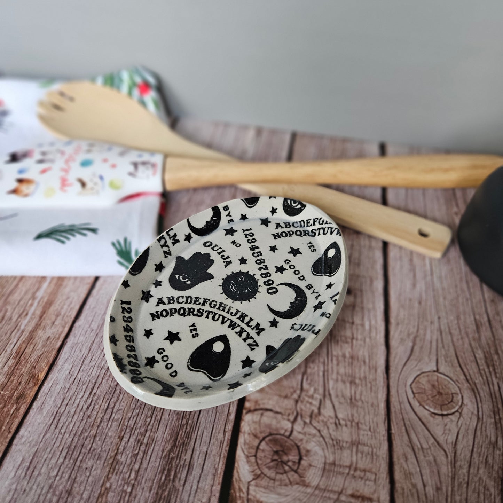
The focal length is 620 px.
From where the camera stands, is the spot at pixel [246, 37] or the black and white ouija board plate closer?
The nearer one is the black and white ouija board plate.

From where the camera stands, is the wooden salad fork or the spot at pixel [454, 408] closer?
The nearer one is the spot at pixel [454, 408].

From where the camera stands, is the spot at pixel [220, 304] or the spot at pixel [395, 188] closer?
The nearer one is the spot at pixel [220, 304].

